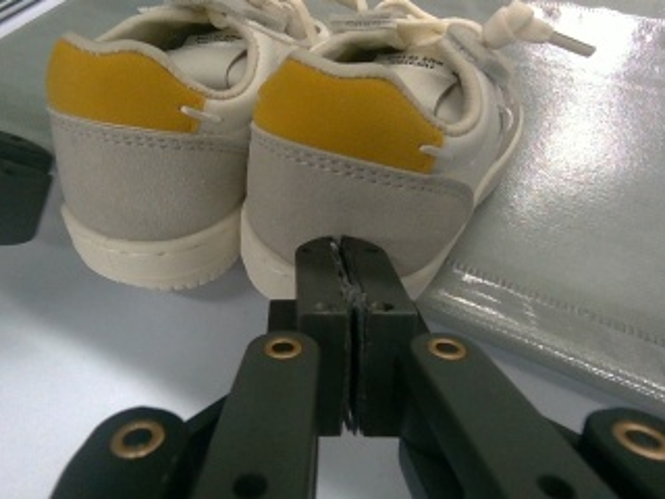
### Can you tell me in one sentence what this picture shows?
A closed dark gripper points at the heels of a pair of off-white and grey sneakers with yellow heel panels, which stand on a pale surface beside a sheet of clear, shiny plastic.

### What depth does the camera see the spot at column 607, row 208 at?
Approximately 18.9cm.

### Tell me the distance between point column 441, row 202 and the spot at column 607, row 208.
Around 13.0cm, point to point.

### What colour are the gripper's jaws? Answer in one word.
Black

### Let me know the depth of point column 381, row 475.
Roughly 12.7cm from the viewpoint.

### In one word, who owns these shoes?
Unknown

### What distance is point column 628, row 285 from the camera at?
I'd estimate 16.7cm.

